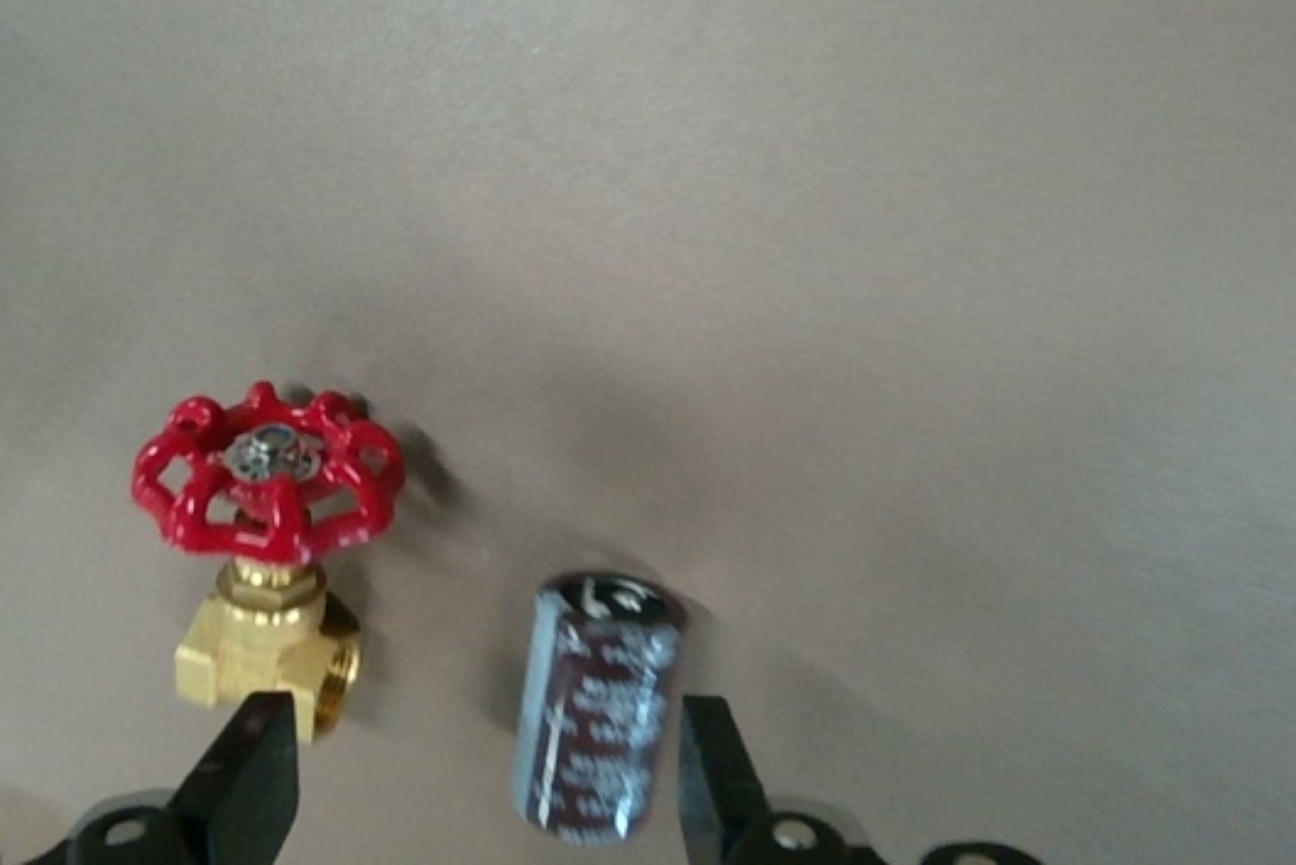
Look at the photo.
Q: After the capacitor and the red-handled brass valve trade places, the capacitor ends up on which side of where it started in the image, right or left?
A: left
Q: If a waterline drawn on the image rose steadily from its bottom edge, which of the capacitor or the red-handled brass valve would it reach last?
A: the red-handled brass valve
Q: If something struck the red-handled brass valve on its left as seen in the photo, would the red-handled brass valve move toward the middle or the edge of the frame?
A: the middle
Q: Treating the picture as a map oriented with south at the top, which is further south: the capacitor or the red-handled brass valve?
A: the red-handled brass valve
